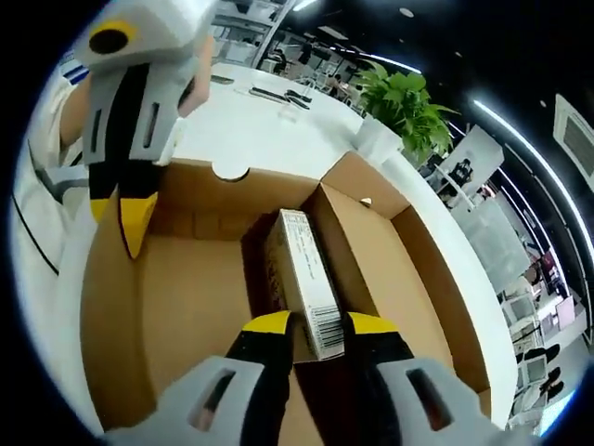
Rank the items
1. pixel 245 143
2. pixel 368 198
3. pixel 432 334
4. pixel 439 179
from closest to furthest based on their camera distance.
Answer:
pixel 432 334
pixel 368 198
pixel 245 143
pixel 439 179

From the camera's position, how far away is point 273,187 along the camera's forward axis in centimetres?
15.2

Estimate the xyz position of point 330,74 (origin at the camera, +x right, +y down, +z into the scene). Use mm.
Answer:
(479, -3946, 3961)

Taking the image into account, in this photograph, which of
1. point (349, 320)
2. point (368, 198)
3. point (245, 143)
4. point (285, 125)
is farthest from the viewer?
point (285, 125)

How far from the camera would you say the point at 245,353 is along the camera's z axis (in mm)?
65

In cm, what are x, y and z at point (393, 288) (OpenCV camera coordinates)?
(6.2, 4.8, 13.7)

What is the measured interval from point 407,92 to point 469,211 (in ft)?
12.11

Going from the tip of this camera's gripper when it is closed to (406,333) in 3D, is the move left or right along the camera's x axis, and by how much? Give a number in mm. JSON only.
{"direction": "right", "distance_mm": 55}

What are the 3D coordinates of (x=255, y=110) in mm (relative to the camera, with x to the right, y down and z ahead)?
(-154, -316, 449)

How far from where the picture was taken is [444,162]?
13.169ft

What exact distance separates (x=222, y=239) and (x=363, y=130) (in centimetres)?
55.9

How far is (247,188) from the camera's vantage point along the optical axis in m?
0.14

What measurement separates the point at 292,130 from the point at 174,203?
401 millimetres

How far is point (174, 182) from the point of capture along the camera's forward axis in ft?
0.38

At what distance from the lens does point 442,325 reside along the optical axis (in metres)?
0.18

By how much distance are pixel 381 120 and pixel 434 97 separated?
4.90 m

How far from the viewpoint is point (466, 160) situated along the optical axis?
11.575 ft

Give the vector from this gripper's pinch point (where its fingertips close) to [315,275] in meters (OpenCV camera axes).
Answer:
(-0.009, -0.022, 0.005)

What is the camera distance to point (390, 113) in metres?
0.47

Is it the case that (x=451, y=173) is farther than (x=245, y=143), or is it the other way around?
(x=451, y=173)

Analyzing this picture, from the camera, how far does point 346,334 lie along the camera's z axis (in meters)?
0.09

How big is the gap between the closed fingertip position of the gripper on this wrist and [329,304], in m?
0.007

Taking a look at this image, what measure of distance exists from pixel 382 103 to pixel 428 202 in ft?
1.41

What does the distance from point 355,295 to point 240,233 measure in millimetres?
126

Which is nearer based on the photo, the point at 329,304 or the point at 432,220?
the point at 329,304

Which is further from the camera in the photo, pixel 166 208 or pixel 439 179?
pixel 439 179

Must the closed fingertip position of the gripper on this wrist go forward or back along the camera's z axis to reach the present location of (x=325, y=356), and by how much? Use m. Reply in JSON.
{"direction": "back", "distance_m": 0.031}
